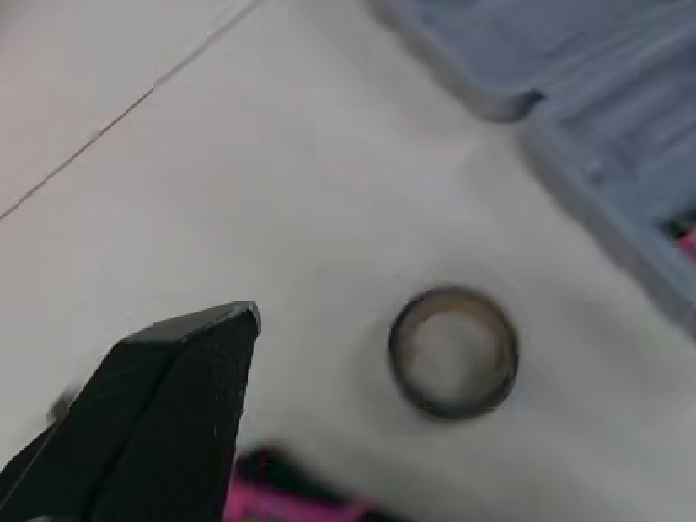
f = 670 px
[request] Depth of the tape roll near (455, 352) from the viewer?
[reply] 22.0 centimeters
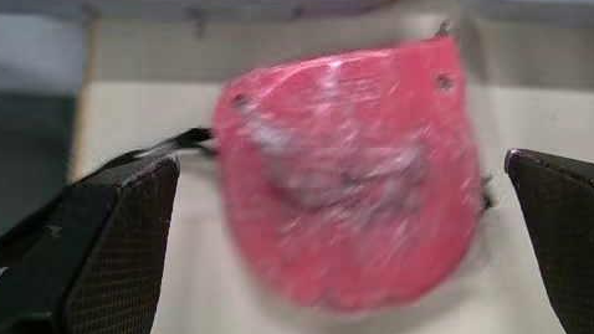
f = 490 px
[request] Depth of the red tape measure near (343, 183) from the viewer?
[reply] 10.6 centimeters
